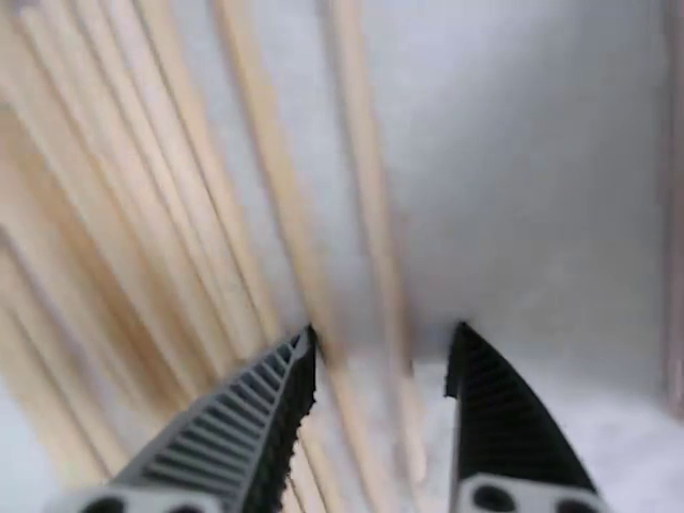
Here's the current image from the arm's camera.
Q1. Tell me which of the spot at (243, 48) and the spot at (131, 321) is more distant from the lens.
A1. The spot at (131, 321), I'd say.

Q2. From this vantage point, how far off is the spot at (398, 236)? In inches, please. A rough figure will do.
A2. 5in.

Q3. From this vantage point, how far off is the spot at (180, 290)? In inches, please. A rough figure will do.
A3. Roughly 5in.

